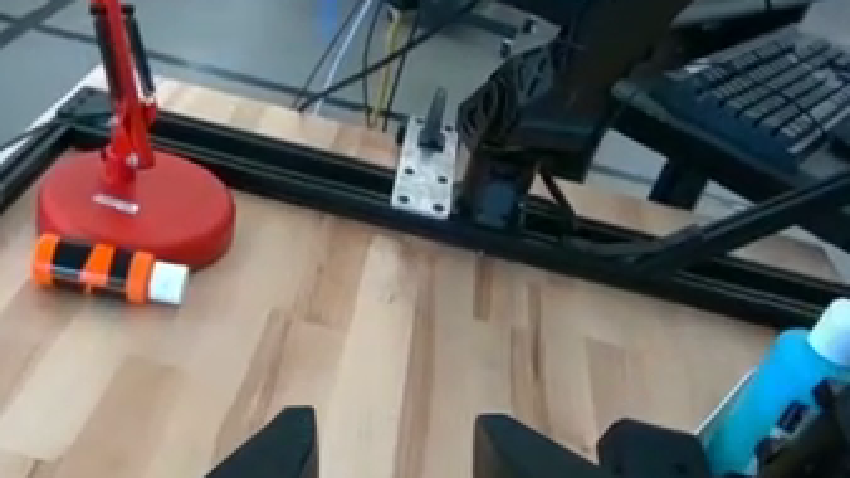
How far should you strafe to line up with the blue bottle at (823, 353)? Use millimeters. 235 mm to the right.
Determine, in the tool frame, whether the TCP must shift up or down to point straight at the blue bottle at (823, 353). Down.
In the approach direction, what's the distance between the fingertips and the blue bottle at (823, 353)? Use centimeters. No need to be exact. About 27 cm.
